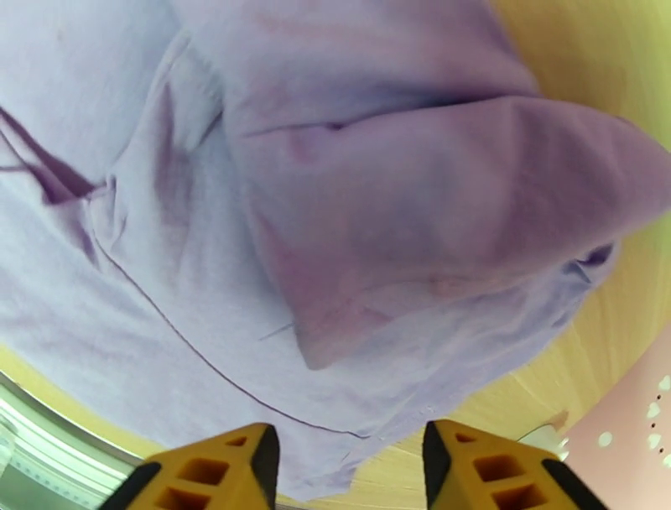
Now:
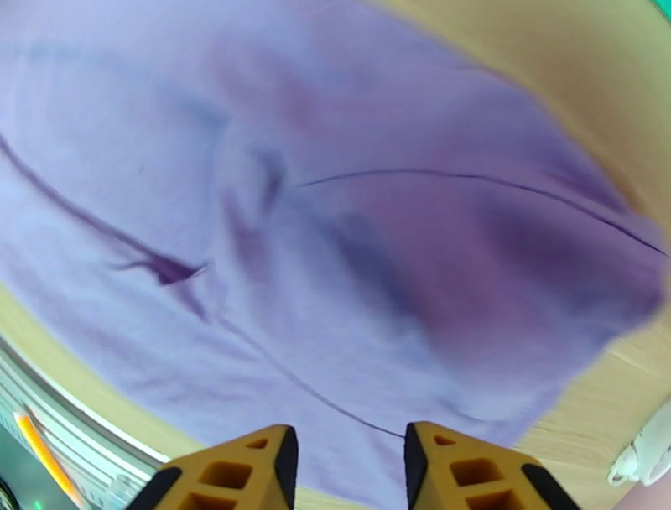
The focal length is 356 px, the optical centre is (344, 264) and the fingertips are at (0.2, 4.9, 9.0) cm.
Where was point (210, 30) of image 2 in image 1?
out of view
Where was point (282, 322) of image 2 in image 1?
[188, 281]
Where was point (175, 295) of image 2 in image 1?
[61, 221]
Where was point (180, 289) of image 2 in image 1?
[68, 214]
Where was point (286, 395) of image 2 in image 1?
[179, 363]
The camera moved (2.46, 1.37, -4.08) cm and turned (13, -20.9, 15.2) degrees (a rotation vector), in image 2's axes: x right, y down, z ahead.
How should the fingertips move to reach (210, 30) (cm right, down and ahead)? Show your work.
Match in image 1: out of view, so can't triangulate
Depth by eye: about 12.1 cm
Right of the camera: about -6.0 cm
Down from the camera: about -10.5 cm
From the fingertips = (right, down, depth) - fingertips = (-6.0, -10.5, 12.1) - (0.2, 4.9, 9.0) = (-6.2, -15.4, 3.1) cm
Would the fingertips close on that exact spot? no
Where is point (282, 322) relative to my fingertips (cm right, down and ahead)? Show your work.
Match in image 1: (188, 281)
Lens distortion: too large to triangulate
Depth by eye: about 15.8 cm
Right of the camera = (x - centre x) * depth / focal length = (282 - 344) * 15.8 / 356 = -2.8 cm
Down from the camera = (y - centre y) * depth / focal length = (322 - 264) * 15.8 / 356 = 2.6 cm
From the fingertips = (right, down, depth) - fingertips = (-2.8, 2.6, 15.8) - (0.2, 4.9, 9.0) = (-3.0, -2.3, 6.8) cm
Would the fingertips close on that exact spot? no
